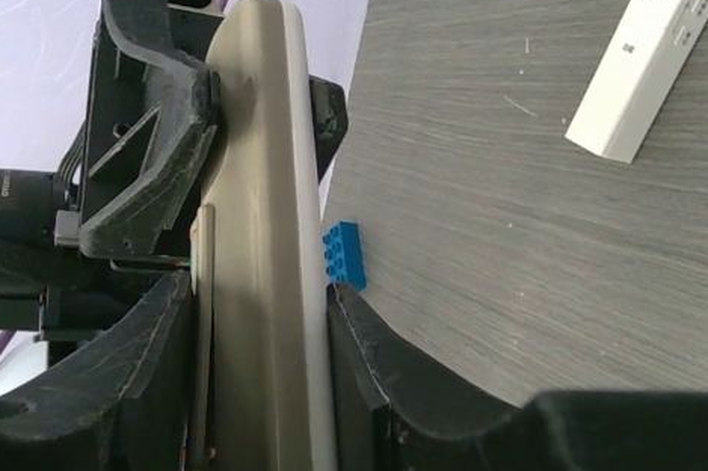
(1) What lateral offset do the fingertips have to make up to be aligned with the blue toy brick near 343,252 in inches? Leave out the unit. Count right as positive.
Solution: 2.5
(2) How far does the TCP still need to travel forward to reach the level of the blue toy brick near 343,252 in inches? Leave out the unit.
Solution: 10.6
